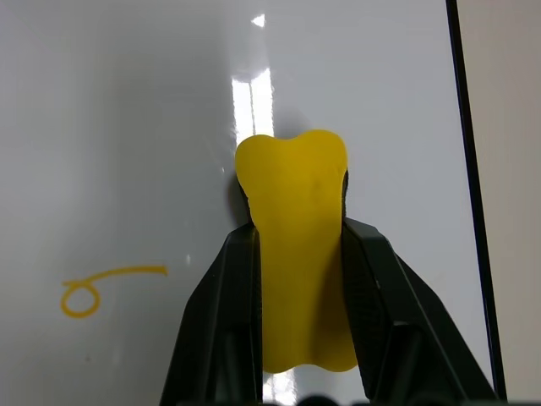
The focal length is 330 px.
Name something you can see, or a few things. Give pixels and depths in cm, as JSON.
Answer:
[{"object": "eraser", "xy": [299, 246], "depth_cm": 9.0}]

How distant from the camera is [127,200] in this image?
115 millimetres

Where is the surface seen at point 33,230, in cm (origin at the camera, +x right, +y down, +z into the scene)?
(-7.7, 0.9, 10.9)

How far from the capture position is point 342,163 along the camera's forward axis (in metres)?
0.095

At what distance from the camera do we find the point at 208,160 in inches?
4.78

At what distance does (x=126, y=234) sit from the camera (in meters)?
0.114

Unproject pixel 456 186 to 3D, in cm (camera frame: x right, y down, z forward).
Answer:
(7.3, -0.6, 12.7)

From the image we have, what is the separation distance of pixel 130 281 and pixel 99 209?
0.088 feet

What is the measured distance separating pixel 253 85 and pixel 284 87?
0.012 m

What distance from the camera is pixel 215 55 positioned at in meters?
0.126

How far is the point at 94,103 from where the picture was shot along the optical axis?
0.117 metres

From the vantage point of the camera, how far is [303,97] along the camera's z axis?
12.9 cm

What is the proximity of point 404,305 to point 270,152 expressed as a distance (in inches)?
2.05

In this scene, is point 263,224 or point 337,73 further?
point 337,73

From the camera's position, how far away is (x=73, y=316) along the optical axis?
0.109 meters
